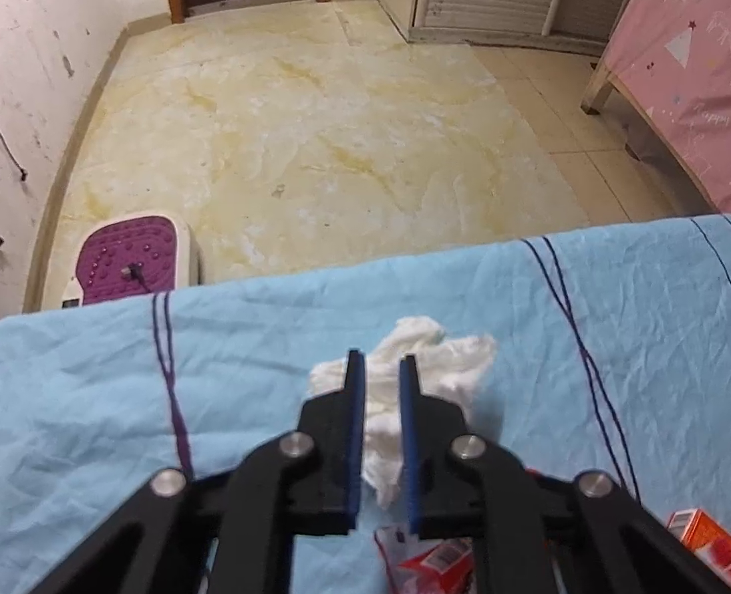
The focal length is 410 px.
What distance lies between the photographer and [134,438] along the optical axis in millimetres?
158

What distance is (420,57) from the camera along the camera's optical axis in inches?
63.31

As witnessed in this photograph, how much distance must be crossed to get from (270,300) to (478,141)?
53.89 inches

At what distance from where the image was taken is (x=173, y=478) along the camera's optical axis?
65mm

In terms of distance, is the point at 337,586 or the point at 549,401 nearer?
the point at 337,586

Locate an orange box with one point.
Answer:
[700,524]

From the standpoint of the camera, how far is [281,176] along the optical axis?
1.233 m

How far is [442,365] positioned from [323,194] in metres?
1.111

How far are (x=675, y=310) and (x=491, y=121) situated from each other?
1.424 metres

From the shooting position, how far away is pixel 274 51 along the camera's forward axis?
158.2 cm

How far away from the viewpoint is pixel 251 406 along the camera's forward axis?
0.563 ft

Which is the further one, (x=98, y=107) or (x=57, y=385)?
(x=98, y=107)

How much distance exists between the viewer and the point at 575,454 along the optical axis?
0.168 meters

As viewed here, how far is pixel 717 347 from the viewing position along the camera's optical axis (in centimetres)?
19.6

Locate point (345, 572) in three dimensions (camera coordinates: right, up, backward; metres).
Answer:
(-0.009, -0.113, -0.142)

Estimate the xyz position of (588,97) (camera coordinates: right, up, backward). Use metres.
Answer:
(0.983, 0.869, -1.472)

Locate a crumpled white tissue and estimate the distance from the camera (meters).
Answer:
[429, 357], 0.163 meters

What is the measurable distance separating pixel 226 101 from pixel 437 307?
1529 millimetres

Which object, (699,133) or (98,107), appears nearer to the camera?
(699,133)

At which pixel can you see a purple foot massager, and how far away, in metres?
[135, 264], 0.914 metres
